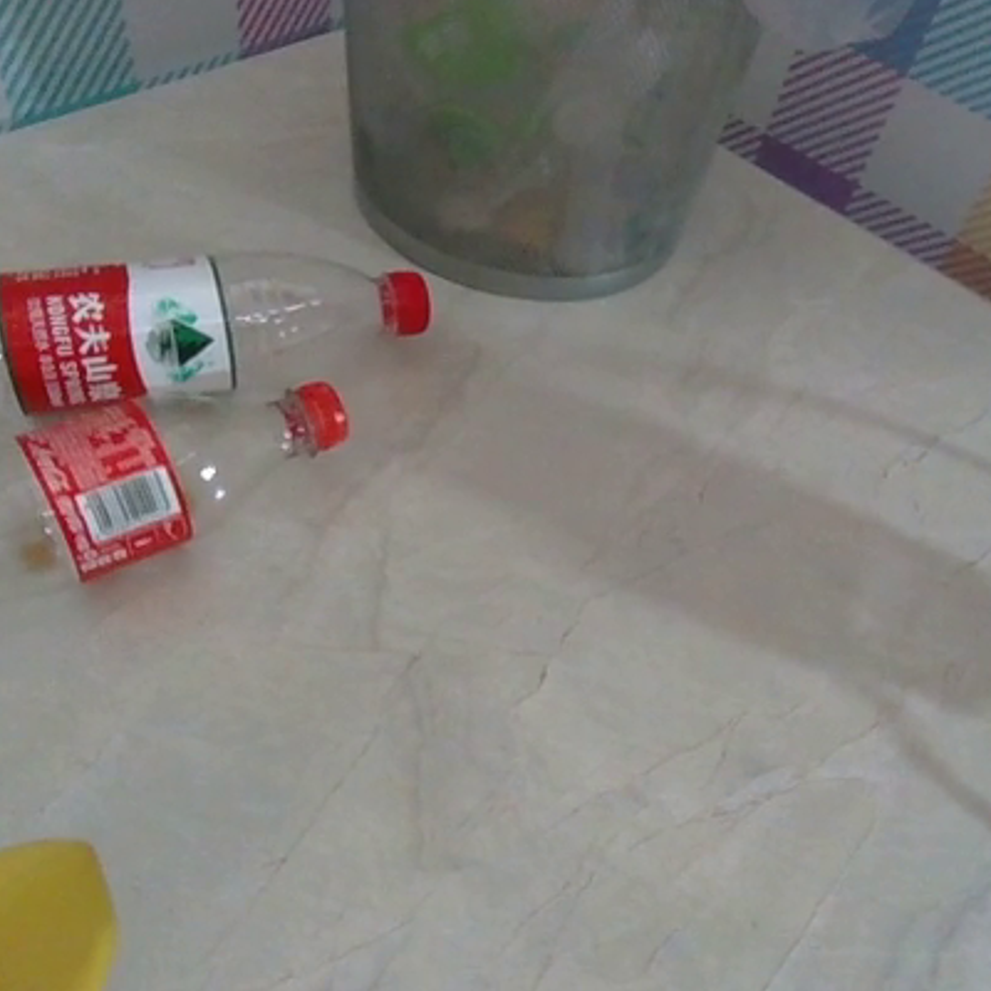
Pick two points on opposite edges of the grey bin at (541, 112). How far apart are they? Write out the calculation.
Actual size ≈ 20.7 cm
Opposite edges: (350, 112), (727, 112)
Size in the image = 727 − 350 = 377 px
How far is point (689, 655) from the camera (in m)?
0.435
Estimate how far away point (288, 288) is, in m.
0.461
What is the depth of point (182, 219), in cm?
55.5
